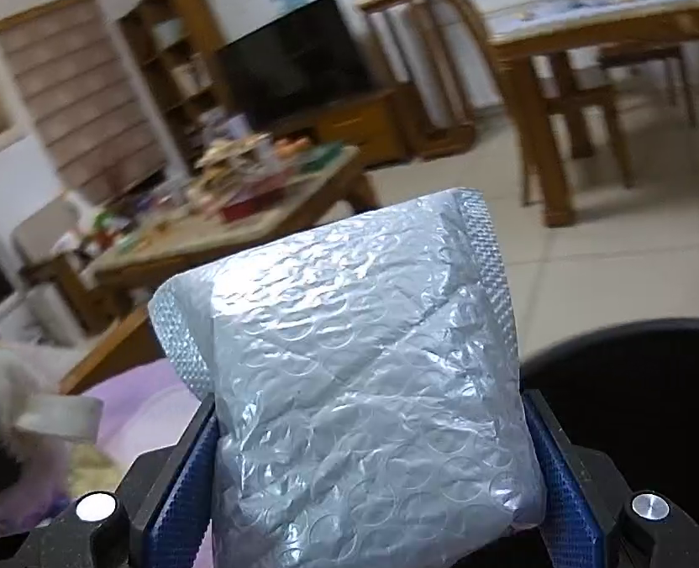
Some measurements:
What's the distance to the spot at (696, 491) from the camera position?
12.1 inches
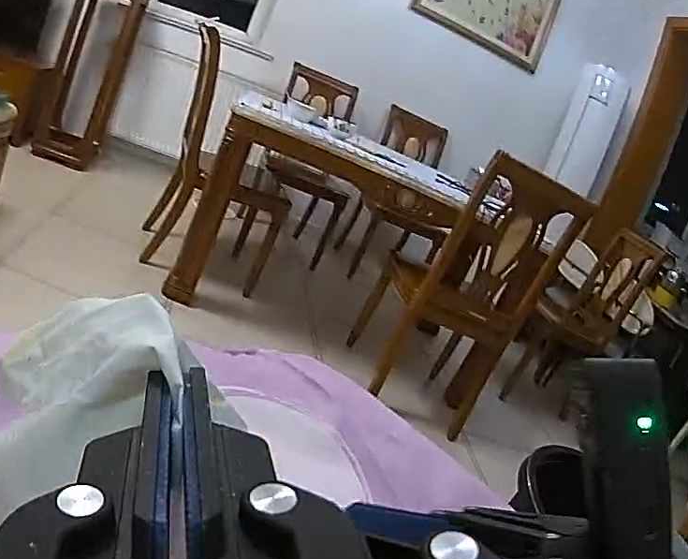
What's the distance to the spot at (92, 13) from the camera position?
115.6 inches
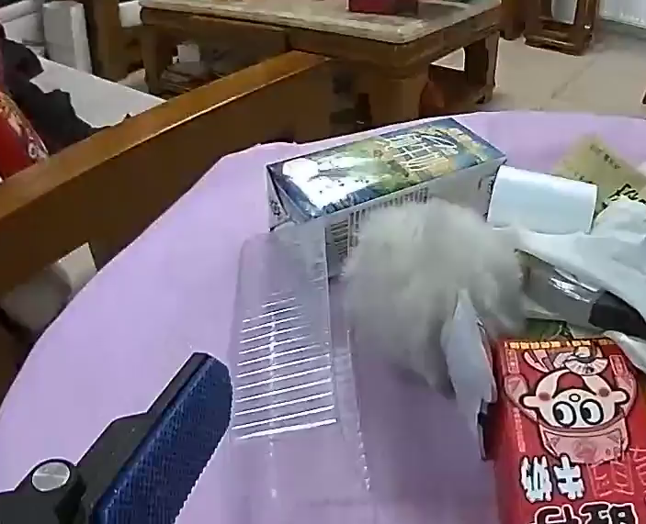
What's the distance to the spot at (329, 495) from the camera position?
7.7 inches
